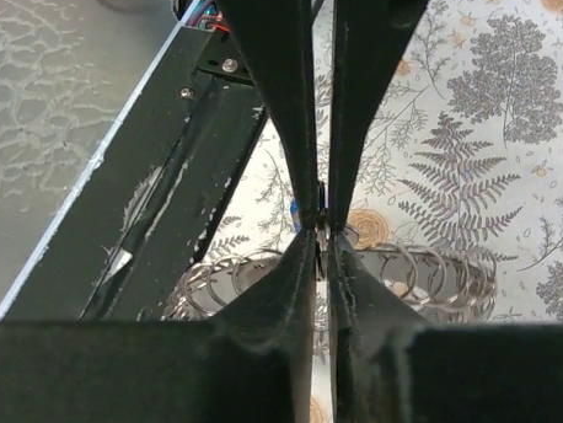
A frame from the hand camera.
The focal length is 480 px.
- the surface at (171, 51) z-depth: 19.1 inches
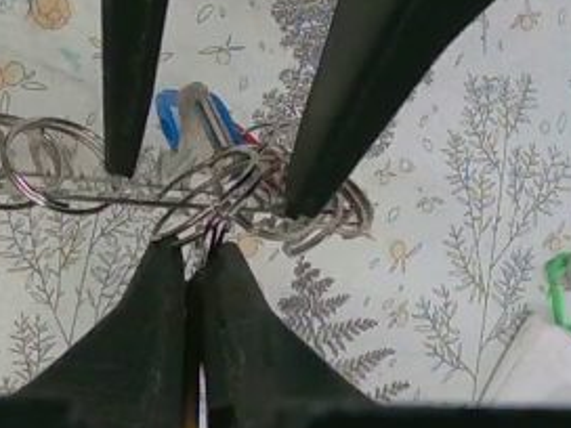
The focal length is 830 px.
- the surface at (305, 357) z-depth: 3.7 inches
